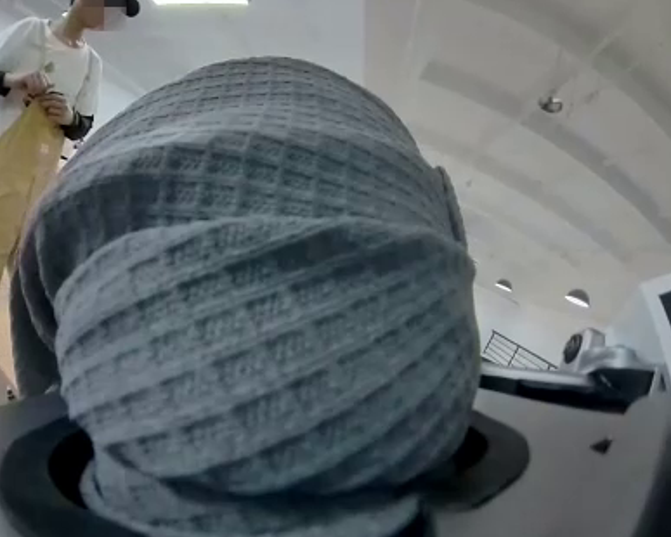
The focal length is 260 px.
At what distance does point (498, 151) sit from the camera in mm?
3793

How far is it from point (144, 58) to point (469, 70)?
5276 mm

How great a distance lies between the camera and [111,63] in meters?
2.68

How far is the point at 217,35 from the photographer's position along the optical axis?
2.96m

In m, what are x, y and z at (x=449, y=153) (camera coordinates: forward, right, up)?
(4.504, 2.147, 2.051)

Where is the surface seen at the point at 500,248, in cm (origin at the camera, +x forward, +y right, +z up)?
(648.3, 427.6, 47.0)

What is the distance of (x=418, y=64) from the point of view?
274.5 cm

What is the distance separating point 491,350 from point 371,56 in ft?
29.76

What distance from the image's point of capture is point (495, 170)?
4.38 meters

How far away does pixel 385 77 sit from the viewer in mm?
1283

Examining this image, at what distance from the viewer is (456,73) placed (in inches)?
103.89

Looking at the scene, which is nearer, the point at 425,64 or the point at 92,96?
the point at 92,96

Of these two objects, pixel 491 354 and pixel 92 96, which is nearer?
pixel 92 96

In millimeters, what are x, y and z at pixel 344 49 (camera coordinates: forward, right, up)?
(2879, 248, 2897)

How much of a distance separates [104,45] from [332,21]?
12.574ft

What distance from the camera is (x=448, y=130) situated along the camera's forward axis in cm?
388.3

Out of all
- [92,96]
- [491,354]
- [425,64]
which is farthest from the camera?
[491,354]

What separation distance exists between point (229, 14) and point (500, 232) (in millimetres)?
7057

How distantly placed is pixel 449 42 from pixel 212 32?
11.227 ft

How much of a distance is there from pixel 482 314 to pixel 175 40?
1043.2 centimetres

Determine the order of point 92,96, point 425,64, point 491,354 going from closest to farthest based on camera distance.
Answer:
point 92,96 < point 425,64 < point 491,354

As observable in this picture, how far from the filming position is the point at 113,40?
2.44 metres
